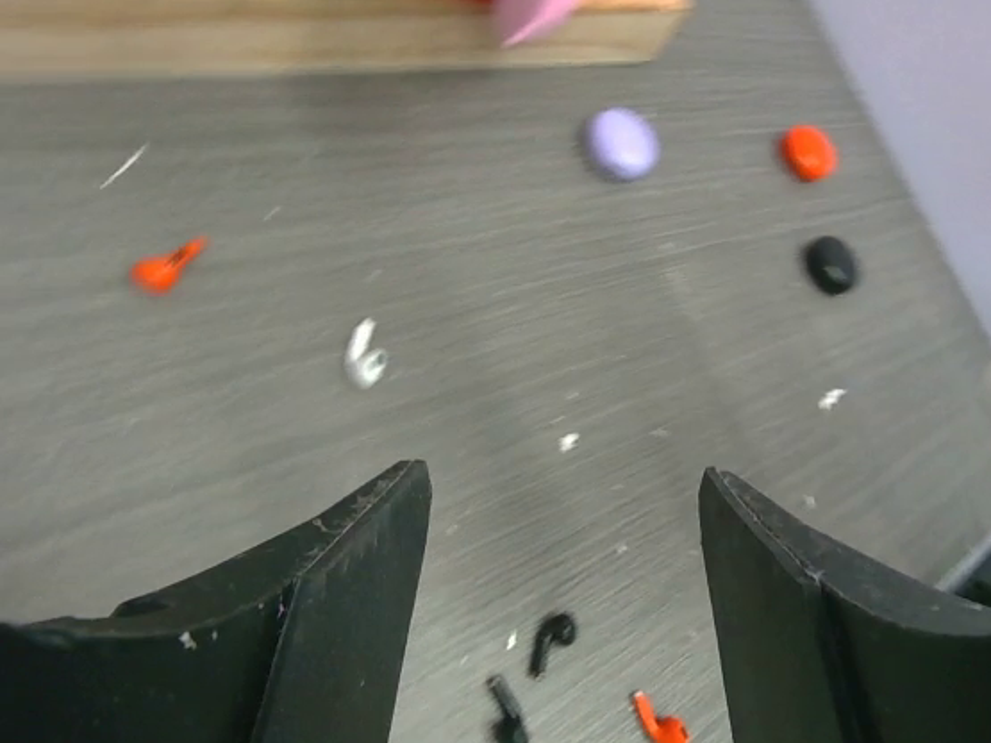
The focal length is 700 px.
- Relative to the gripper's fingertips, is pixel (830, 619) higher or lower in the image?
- Pixel (830, 619) is lower in the image.
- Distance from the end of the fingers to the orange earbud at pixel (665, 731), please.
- The orange earbud at pixel (665, 731) is 240 millimetres away.
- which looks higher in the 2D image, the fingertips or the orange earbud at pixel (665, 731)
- The fingertips are higher in the 2D image.
